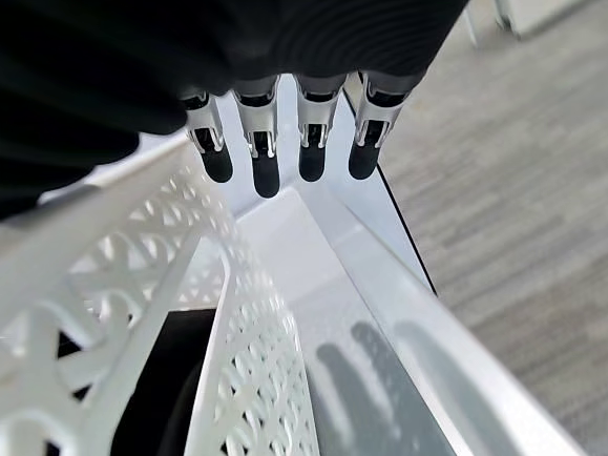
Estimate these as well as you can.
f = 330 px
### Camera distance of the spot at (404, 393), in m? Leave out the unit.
0.180

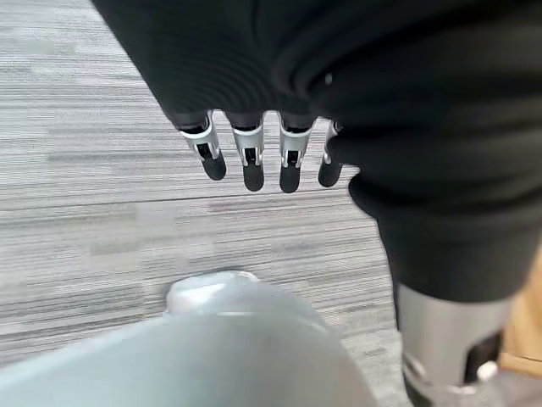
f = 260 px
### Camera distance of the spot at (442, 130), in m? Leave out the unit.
0.045

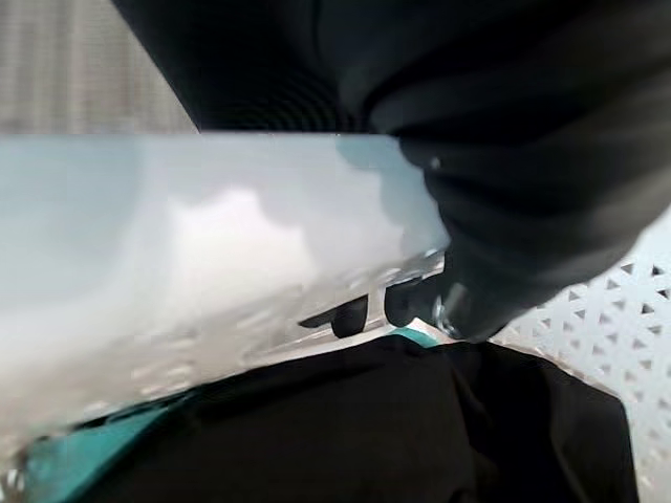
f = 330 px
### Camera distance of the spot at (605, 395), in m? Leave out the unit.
0.158

